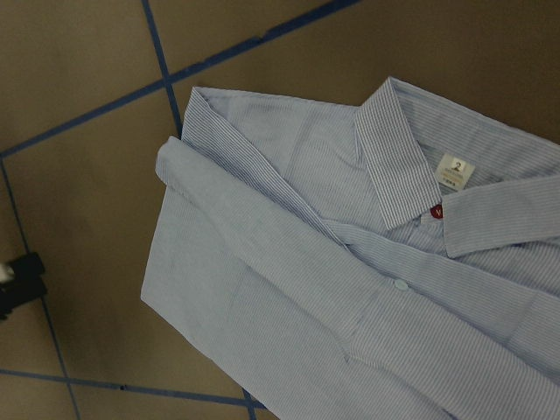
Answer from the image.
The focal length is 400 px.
Q: Let me know the depth of the spot at pixel (361,129).
A: Roughly 355 mm
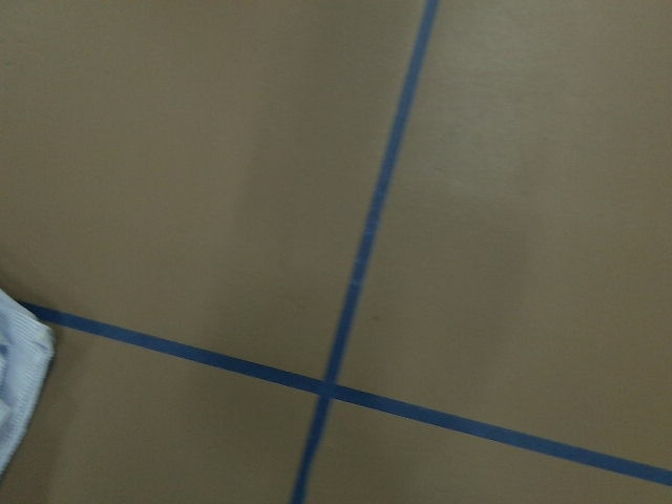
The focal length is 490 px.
Q: Let me know the depth of the spot at pixel (652,456).
A: Roughly 329 mm
